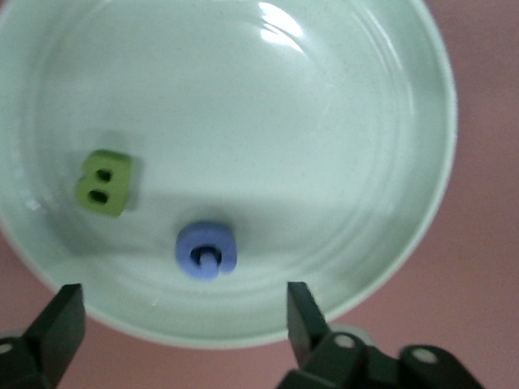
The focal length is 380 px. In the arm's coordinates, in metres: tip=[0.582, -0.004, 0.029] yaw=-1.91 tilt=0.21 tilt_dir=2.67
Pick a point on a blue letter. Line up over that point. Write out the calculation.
Blue letter: at (207, 249)
Spot straight below the gripper: (190, 250)
Error right in the picture ≈ 0.008 m
Error up in the picture ≈ -0.001 m
Picture right, in the arm's axes = (cos(yaw), sin(yaw)) = (cos(-1.91), sin(-1.91)) = (-0.333, -0.943)
Picture up, in the arm's axes = (-sin(yaw), cos(yaw)) = (0.943, -0.333)
Move = error right × picture right + error up × picture up = 0.008 × (-0.333, -0.943) + (-0.001) × (0.943, -0.333) = (-0.004, -0.007) m
Goal = tip + move = (0.582, -0.004) + (-0.004, -0.007) = (0.578, -0.011) m
Distance to move = √((-0.004)² + (-0.007)²) = 0.008 m
Lined up to begin with (within 0.02 m)? 0.008 < 0.02, so yes
